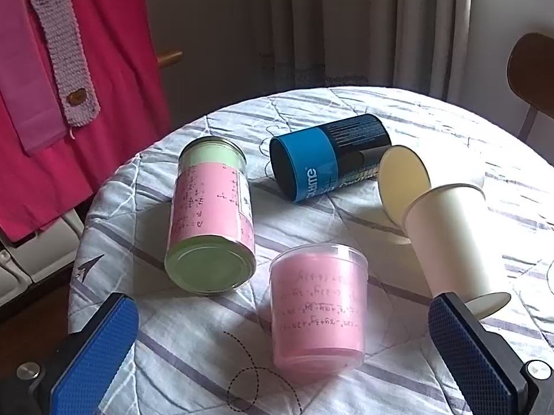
When the pink-and-green canister and the pink plastic cup are slid together sideways, which edge of the pink plastic cup makes contact, right or left?
A: right
B: left
Answer: B: left
In standard pixel coordinates, does the pink plastic cup have a larger x-coordinate than the pink-and-green canister?
A: yes
B: no
Answer: A: yes
